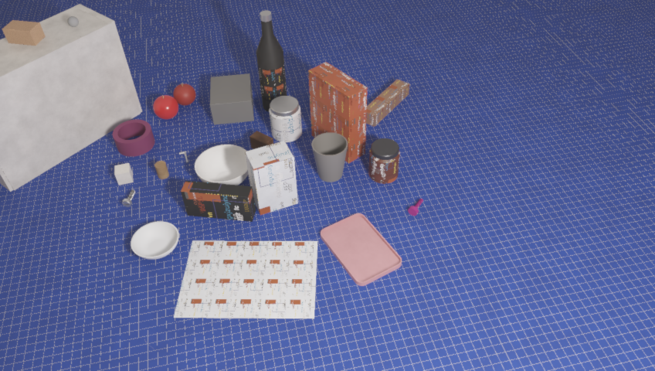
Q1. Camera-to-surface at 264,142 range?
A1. roughly 1.55 m

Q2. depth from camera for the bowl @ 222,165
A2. roughly 1.53 m

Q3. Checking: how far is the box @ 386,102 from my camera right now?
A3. roughly 1.67 m

